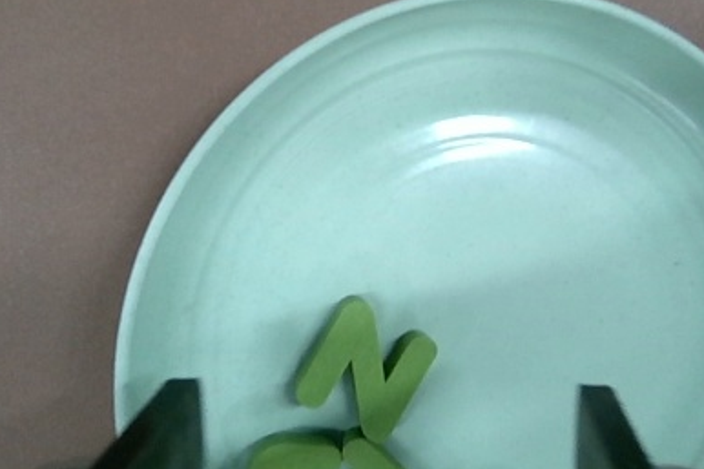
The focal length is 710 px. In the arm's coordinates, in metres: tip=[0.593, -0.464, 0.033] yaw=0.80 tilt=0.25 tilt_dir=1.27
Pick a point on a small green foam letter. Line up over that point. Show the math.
Small green foam letter: pixel (349, 342)
Going straight down, the gripper lands at: (373, 388)
Error right in the picture ≈ -0.006 m
Error up in the picture ≈ 0.012 m
Picture right, in the arm's axes = (cos(yaw), sin(yaw)) = (cos(0.80), sin(0.80)) = (0.697, 0.717)
Picture up, in the arm's axes = (-sin(yaw), cos(yaw)) = (-0.717, 0.697)
Move = error right × picture right + error up × picture up = -0.006 × (0.697, 0.717) + 0.012 × (-0.717, 0.697) = (-0.013, 0.004) m
New position = tip + move = (0.593, -0.464) + (-0.013, 0.004) = (0.580, -0.460) m
Distance to move = √((-0.013)² + 0.004²) = 0.014 m
Already lined up (within 0.02 m)? 0.014 < 0.02, so yes
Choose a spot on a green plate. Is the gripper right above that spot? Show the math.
Green plate: pixel (544, 185)
Going straight down, the gripper lands at: (373, 388)
Error right in the picture ≈ 0.052 m
Error up in the picture ≈ 0.054 m
Picture right, in the arm's axes = (cos(yaw), sin(yaw)) = (cos(0.80), sin(0.80)) = (0.697, 0.717)
Picture up, in the arm's axes = (-sin(yaw), cos(yaw)) = (-0.717, 0.697)
Move = error right × picture right + error up × picture up = 0.052 × (0.697, 0.717) + 0.054 × (-0.717, 0.697) = (-0.002, 0.075) m
New position = tip + move = (0.593, -0.464) + (-0.002, 0.075) = (0.591, -0.389) m
Distance to move = √((-0.002)² + 0.075²) = 0.075 m
Lined up (within 0.02 m)? 0.075 ≥ 0.02, so no
